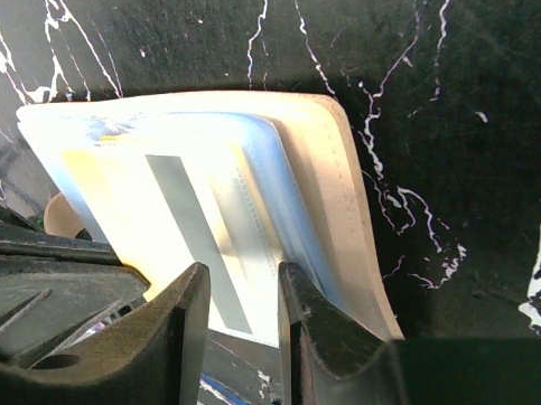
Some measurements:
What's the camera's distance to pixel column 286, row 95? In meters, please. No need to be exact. 0.11 m.
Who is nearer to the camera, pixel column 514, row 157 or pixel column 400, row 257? Pixel column 514, row 157.
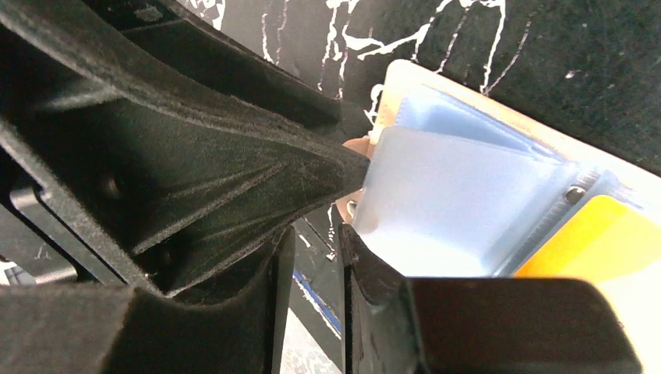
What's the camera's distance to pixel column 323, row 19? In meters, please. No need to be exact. 0.16 m.
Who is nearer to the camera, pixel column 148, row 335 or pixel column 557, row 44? Pixel column 148, row 335.
